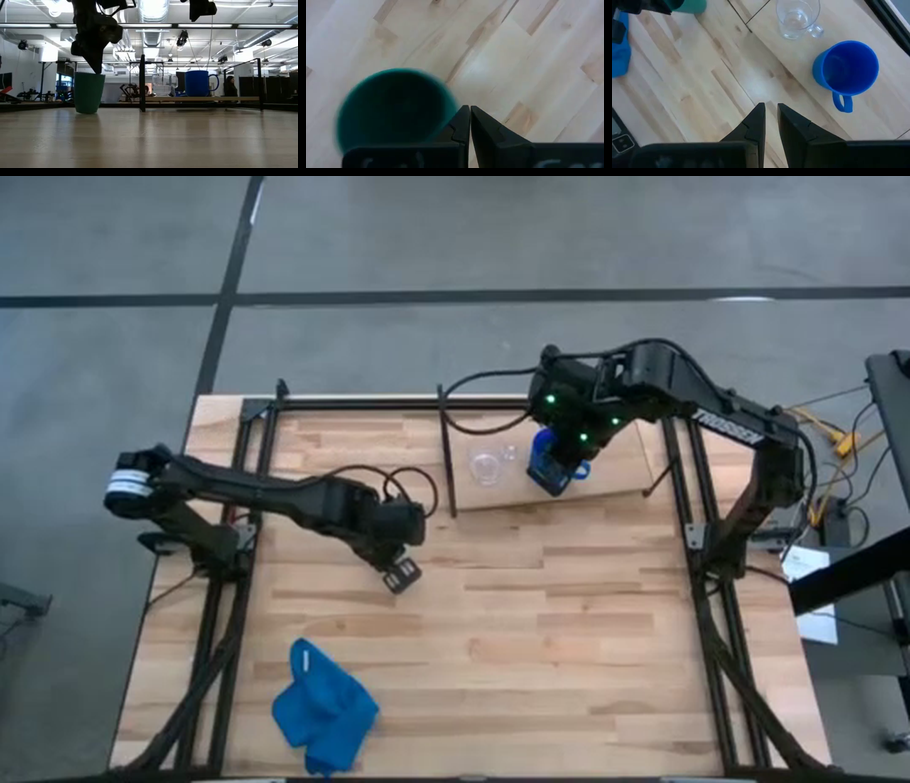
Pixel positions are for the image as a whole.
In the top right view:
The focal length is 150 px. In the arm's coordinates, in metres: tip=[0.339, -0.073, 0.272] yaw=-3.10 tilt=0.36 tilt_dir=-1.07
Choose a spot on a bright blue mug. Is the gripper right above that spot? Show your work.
Bright blue mug: pixel (846, 65)
Spot straight below the gripper: (782, 87)
Offset right in the picture ≈ 0.131 m
Offset up in the picture ≈ 0.051 m
Picture right, in the arm's axes = (cos(yaw), sin(yaw)) = (cos(-3.10), sin(-3.10)) = (-0.999, -0.042)
Picture up, in the arm's axes = (-sin(yaw), cos(yaw)) = (0.042, -0.999)
Move = offset right * picture right + offset up * picture up = 0.131 * (-0.999, -0.042) + 0.051 * (0.042, -0.999) = (-0.129, -0.056) m
New position = tip + move = (0.339, -0.073) + (-0.129, -0.056) = (0.210, -0.129) m
Length of the move = sqrt((-0.129)^2 + (-0.056)^2) = 0.141 m
Lined up (within 0.02 m)? 0.141 >= 0.02, so no
